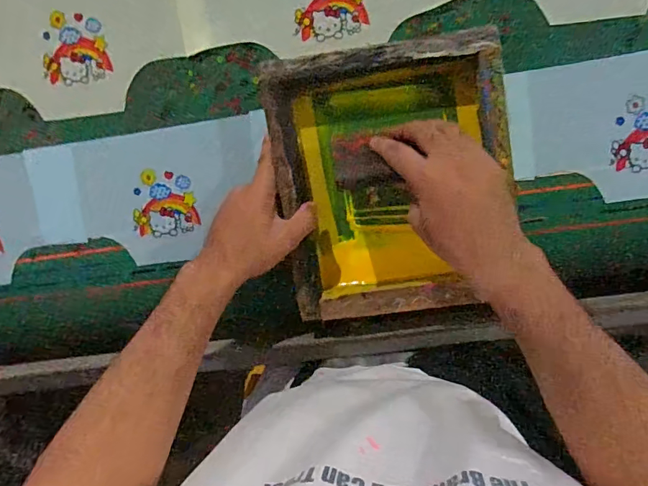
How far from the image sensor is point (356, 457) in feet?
1.104

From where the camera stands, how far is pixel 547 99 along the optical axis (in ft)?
1.515

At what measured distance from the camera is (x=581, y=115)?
1.504 feet

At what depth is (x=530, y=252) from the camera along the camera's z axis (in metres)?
0.341

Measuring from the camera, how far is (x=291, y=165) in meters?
0.478

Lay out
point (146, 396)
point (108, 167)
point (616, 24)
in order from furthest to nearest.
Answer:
point (108, 167), point (616, 24), point (146, 396)

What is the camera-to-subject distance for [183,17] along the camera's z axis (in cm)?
50.2

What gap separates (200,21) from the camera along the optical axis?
50.0cm

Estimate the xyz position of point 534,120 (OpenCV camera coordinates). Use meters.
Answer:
(0.228, -0.132, 0.465)

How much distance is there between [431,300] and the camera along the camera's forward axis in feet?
1.537

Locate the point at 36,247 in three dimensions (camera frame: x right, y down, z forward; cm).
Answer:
(-34.8, 0.5, 56.9)

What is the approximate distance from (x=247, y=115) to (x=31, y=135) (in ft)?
0.839

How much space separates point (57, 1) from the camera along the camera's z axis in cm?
51.5

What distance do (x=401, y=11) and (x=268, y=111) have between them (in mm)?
179

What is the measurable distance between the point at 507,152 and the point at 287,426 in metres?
0.333

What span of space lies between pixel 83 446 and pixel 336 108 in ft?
1.250

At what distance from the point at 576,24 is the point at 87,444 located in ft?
1.924

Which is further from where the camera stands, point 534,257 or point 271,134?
point 271,134

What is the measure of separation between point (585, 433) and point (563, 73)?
0.355m

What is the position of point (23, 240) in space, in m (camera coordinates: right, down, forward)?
(-0.364, -0.003, 0.569)

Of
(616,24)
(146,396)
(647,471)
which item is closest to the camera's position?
(647,471)

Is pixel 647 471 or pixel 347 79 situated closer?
pixel 647 471
